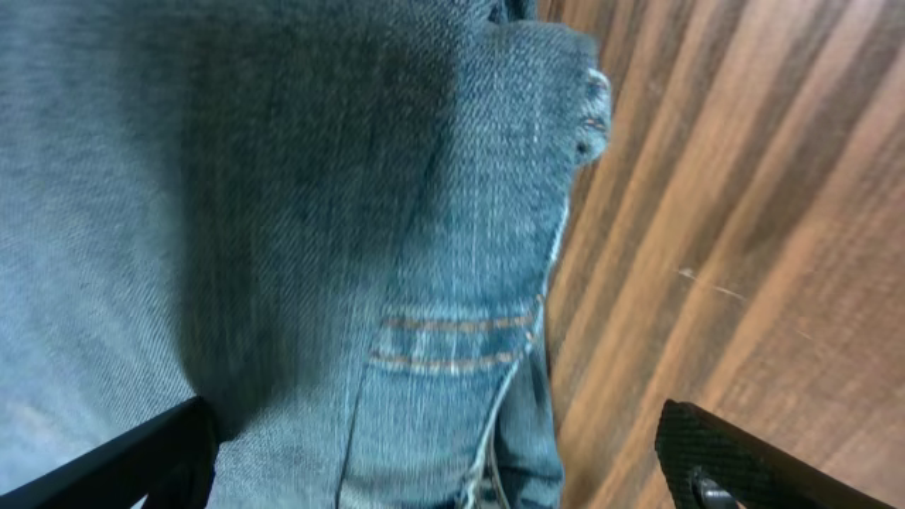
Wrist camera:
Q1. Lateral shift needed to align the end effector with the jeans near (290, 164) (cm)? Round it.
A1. Estimate: 2 cm left.

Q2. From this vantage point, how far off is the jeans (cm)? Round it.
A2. About 7 cm.

